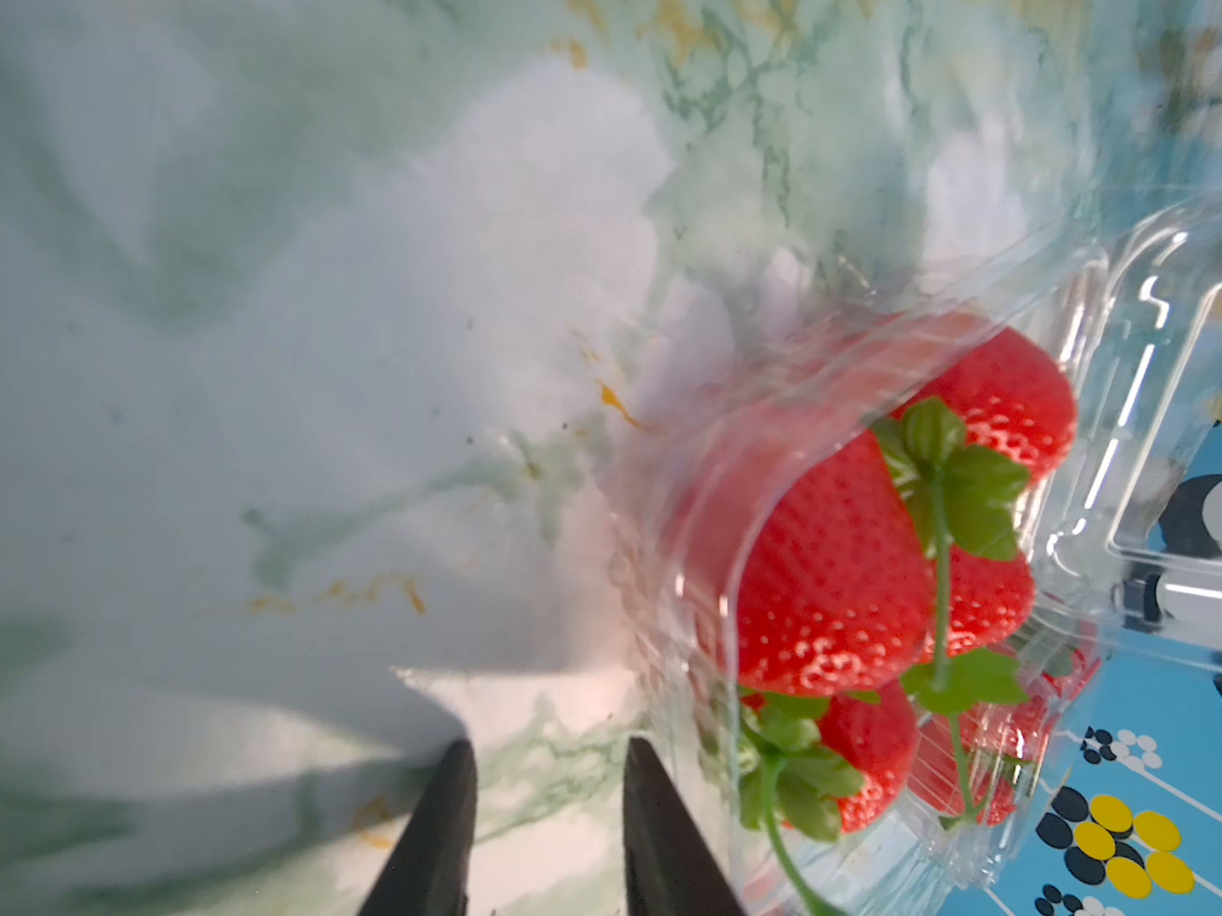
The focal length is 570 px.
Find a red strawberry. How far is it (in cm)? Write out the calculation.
Pixel: (1005, 387)
Opposite edges: (977, 444), (1036, 346)
Size in the image = sqrt((1036 - 977)^2 + (444 - 346)^2) = 114 px
Actual size: about 2.3 cm
Depth = focal length * actual size / size in the image = 570 * 2.3 / 114 = 11.5 cm
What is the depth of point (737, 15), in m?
0.079
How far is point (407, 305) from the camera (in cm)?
6.7
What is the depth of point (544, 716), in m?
0.107
